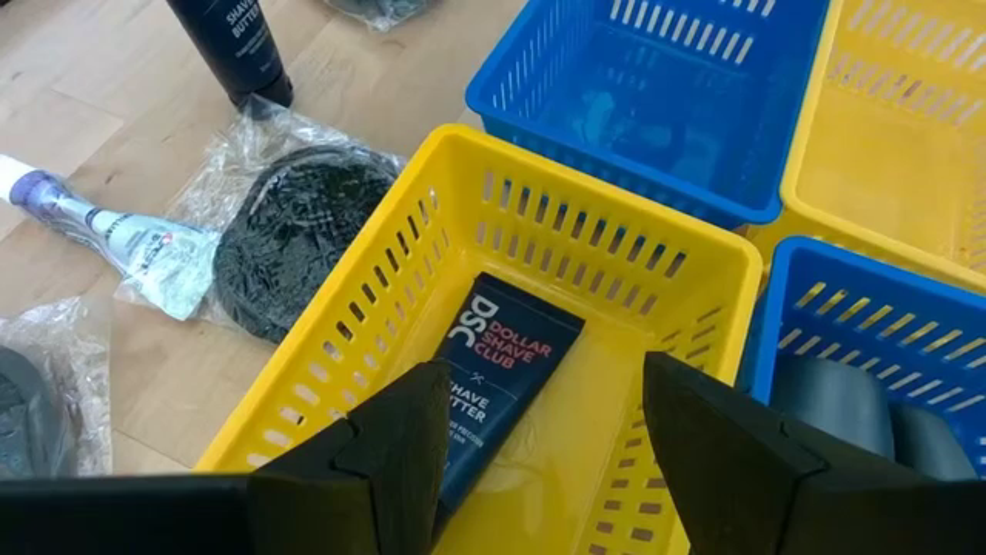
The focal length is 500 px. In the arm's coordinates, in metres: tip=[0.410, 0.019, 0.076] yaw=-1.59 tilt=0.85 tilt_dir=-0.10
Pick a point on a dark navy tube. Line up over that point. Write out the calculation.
Dark navy tube: pixel (512, 336)
Going straight down, the gripper lands at: (510, 435)
Offset right in the image: about 0.001 m
Offset up in the image: about 0.035 m
Image right, in the arm's axes = (cos(yaw), sin(yaw)) = (cos(-1.59), sin(-1.59)) = (-0.019, -1.000)
Image up, in the arm's axes = (-sin(yaw), cos(yaw)) = (1.000, -0.019)
Move = offset right * image right + offset up * image up = 0.001 * (-0.019, -1.000) + 0.035 * (1.000, -0.019) = (0.035, -0.002) m
Target = tip + move = (0.410, 0.019) + (0.035, -0.002) = (0.445, 0.017) m
Length of the move = sqrt(0.035^2 + (-0.002)^2) = 0.035 m
Lined up before moving (within 0.02 m)? 0.035 >= 0.02, so no
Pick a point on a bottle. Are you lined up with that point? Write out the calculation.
Bottle: pixel (224, 23)
Going straight down, the gripper lands at: (510, 435)
Offset right in the image: about -0.117 m
Offset up in the image: about 0.149 m
Image right, in the arm's axes = (cos(yaw), sin(yaw)) = (cos(-1.59), sin(-1.59)) = (-0.019, -1.000)
Image up, in the arm's axes = (-sin(yaw), cos(yaw)) = (1.000, -0.019)
Move = offset right * image right + offset up * image up = -0.117 * (-0.019, -1.000) + 0.149 * (1.000, -0.019) = (0.151, 0.114) m
Target = tip + move = (0.410, 0.019) + (0.151, 0.114) = (0.561, 0.133) m
Length of the move = sqrt(0.151^2 + 0.114^2) = 0.189 m
Lined up (within 0.02 m)? 0.189 >= 0.02, so no
